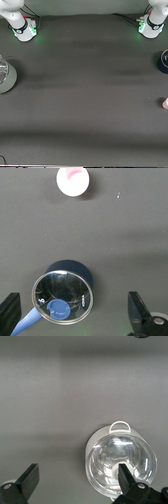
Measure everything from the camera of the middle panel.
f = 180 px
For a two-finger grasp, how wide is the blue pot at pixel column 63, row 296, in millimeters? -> approximately 163 mm
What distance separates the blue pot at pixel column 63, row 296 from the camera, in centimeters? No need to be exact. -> approximately 49 cm
